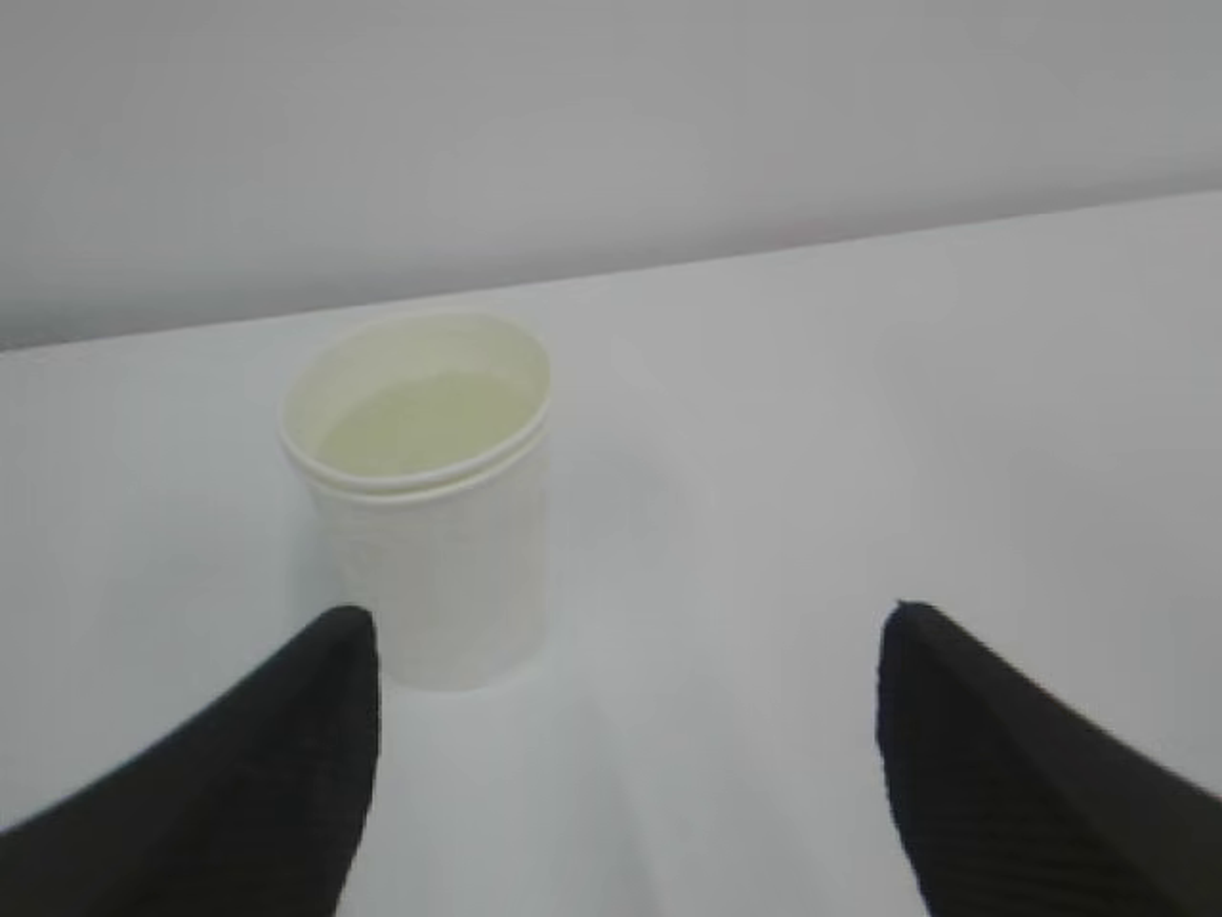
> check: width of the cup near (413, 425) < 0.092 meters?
yes
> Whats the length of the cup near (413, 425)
102 millimeters
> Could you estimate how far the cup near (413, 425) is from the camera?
251 millimeters
